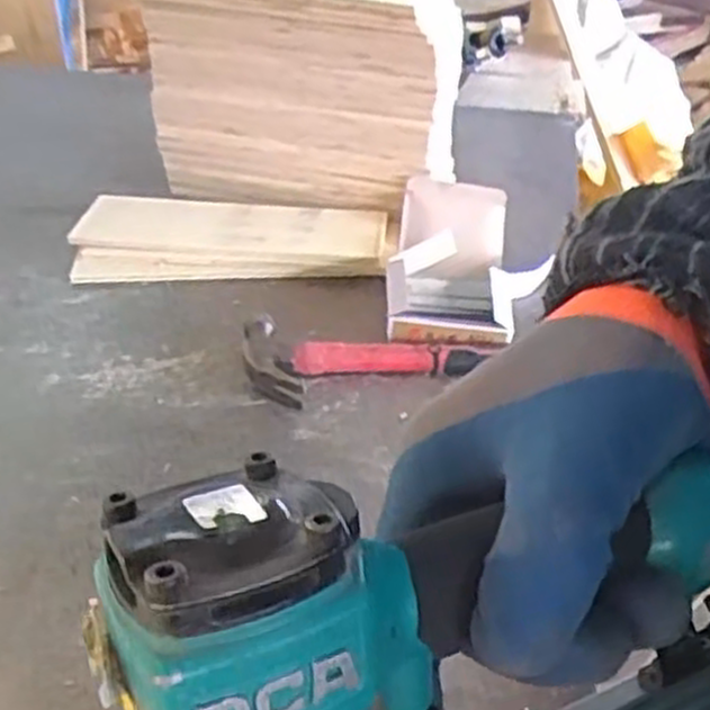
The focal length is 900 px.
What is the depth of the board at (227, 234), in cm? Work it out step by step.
Edge pixels: (67, 240), (388, 232)
True size ≈ 37.1 cm
Size in pixels = √((388 - 67)² + (240 - 232)²) = 321 px
Depth = focal length · true size / size in pixels = 900 · 37.1 / 321 = 104.0 cm
